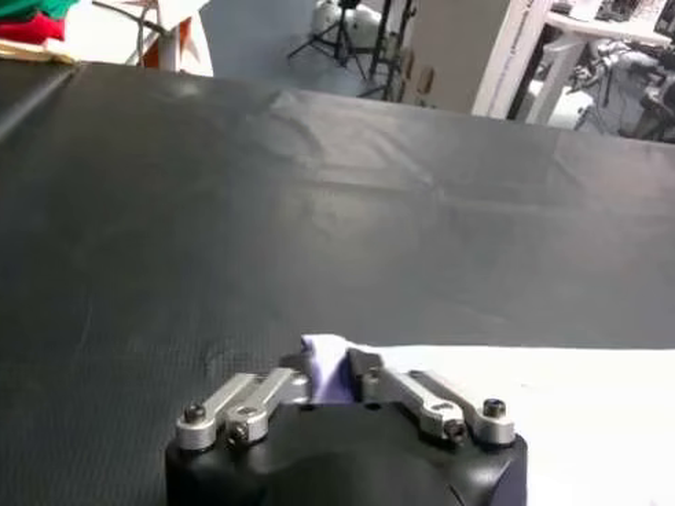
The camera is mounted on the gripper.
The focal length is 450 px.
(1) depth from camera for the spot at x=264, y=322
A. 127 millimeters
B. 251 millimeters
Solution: B.
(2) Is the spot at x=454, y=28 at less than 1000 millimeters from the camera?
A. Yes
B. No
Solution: B.
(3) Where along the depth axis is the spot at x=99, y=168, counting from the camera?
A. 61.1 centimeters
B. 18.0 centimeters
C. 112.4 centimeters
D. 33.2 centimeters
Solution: D.
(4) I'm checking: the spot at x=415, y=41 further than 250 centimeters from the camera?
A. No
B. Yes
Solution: A.
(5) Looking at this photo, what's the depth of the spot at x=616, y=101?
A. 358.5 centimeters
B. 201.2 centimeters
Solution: A.
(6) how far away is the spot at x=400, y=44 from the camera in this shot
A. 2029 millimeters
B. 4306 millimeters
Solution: A.
